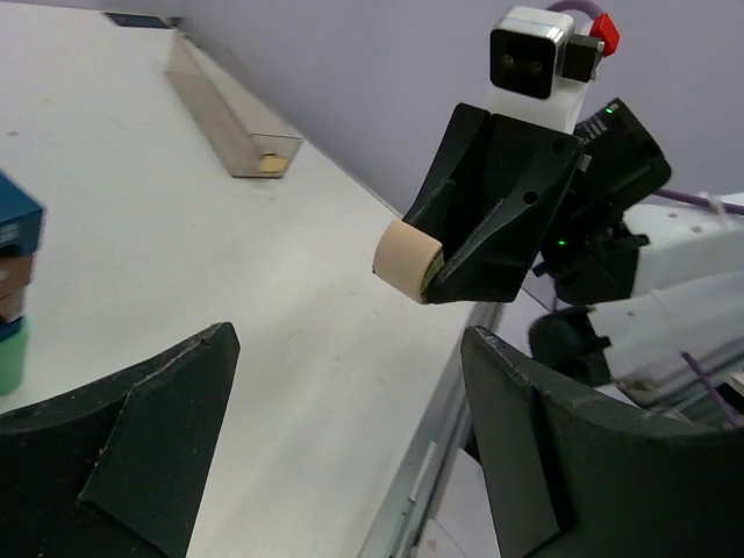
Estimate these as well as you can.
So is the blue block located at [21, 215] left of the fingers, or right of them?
Easy: left.

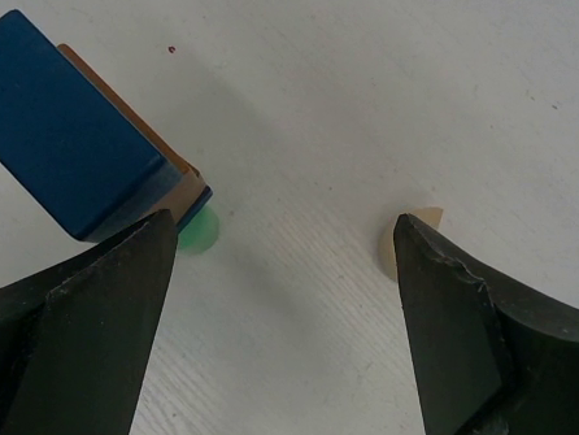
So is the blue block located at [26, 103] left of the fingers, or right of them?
Easy: left.

